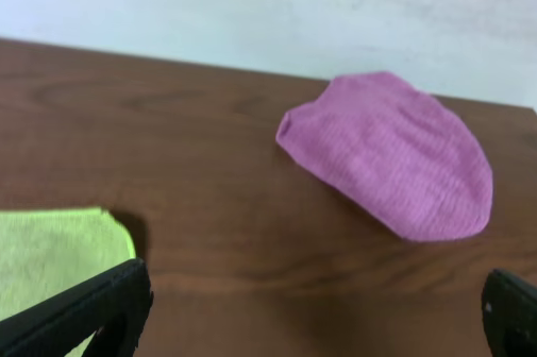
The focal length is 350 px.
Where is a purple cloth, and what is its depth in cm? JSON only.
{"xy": [375, 137], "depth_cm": 42.4}
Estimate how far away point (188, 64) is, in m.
0.52
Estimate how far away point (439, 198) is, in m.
0.41
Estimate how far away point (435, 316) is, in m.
0.34
